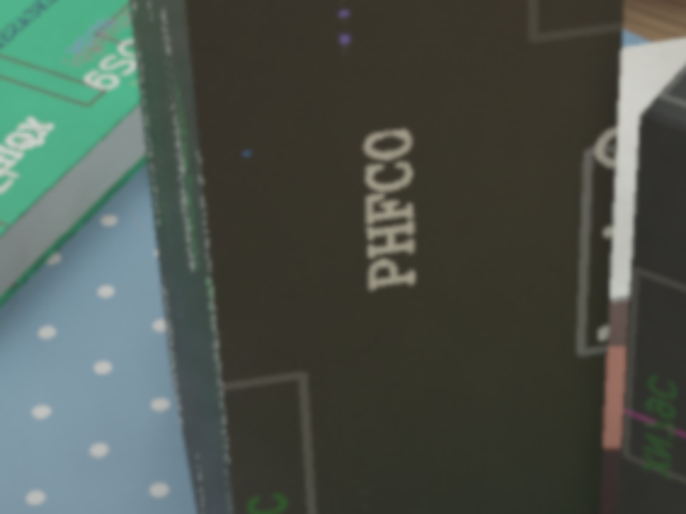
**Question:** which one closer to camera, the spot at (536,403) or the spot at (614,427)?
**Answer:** The spot at (536,403)

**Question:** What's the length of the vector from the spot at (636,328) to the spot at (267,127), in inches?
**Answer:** Around 2.7 in

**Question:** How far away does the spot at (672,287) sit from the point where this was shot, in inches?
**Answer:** Around 13.7 in

